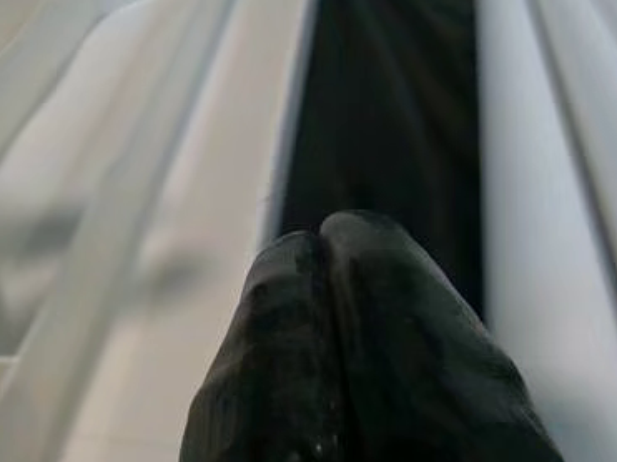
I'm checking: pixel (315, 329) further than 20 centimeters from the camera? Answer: no
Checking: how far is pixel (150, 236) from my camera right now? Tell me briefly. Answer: Roughly 18.7 centimeters from the viewpoint.
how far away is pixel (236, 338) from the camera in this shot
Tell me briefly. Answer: The depth is 7.1 centimeters.
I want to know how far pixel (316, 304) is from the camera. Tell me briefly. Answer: That's 7.3 centimeters.
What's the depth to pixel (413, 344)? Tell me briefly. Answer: It's roughly 6.6 centimeters from the lens.
